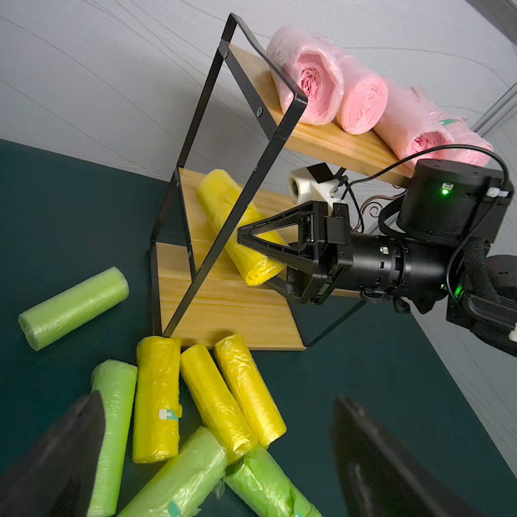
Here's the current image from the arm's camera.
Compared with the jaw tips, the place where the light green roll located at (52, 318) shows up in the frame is higher.
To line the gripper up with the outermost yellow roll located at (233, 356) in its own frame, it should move 2.0 centimetres to the right and 23.1 centimetres down.
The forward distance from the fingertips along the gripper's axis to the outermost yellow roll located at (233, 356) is 24.9 centimetres.
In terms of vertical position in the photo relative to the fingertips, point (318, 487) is further down.
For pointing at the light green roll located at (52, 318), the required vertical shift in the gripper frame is down.
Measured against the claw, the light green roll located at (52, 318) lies left.
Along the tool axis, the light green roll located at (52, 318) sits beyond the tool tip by 22.7 centimetres.
